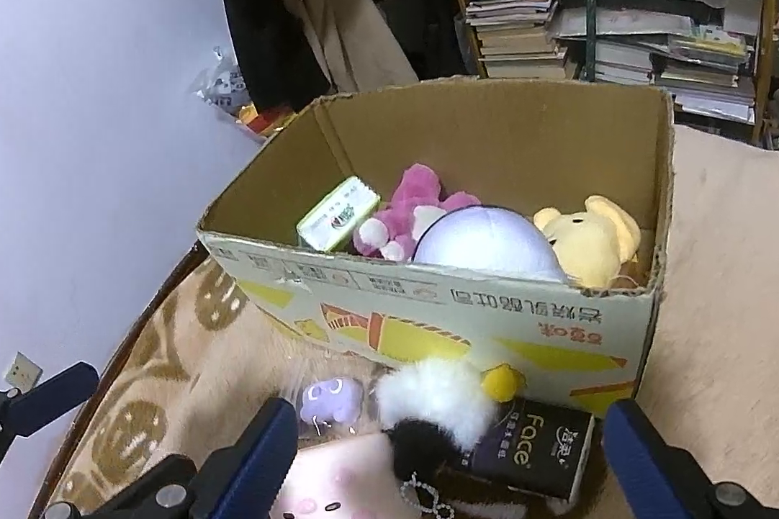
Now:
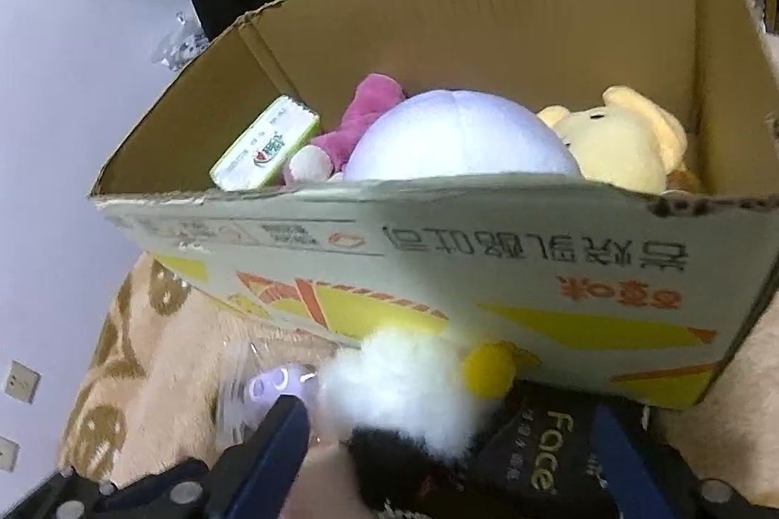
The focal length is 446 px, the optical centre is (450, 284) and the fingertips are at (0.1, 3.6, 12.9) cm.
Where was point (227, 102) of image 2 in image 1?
[300, 169]
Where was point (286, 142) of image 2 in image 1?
[355, 213]
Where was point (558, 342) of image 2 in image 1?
[536, 365]
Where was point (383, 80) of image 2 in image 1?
[425, 171]
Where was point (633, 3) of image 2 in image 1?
[614, 137]
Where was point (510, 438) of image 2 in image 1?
[502, 430]
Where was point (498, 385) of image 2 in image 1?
[505, 396]
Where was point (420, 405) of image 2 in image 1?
[456, 408]
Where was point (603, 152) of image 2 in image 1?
[576, 250]
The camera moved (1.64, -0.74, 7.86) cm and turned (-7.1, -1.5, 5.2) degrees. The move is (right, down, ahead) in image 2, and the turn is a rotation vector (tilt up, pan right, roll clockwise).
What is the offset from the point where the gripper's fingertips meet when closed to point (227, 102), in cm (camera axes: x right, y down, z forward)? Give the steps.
In image 1: (300, 169)
Lens distortion: too large to triangulate
Depth by eye ≈ 21.3 cm
Right of the camera ≈ -12.5 cm
Down from the camera ≈ -10.2 cm
Offset = (right, down, depth) - fingertips = (-12.5, -10.2, 21.3) - (0.1, 3.6, 12.9) = (-12.6, -13.8, 8.4) cm
Between the fingers? no
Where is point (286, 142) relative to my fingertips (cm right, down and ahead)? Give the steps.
In image 1: (355, 213)
Lens distortion: too large to triangulate
Depth by eye ≈ 18.1 cm
Right of the camera ≈ -7.3 cm
Down from the camera ≈ -6.3 cm
Offset = (right, down, depth) - fingertips = (-7.3, -6.3, 18.1) - (0.1, 3.6, 12.9) = (-7.4, -9.9, 5.2) cm
Between the fingers? no
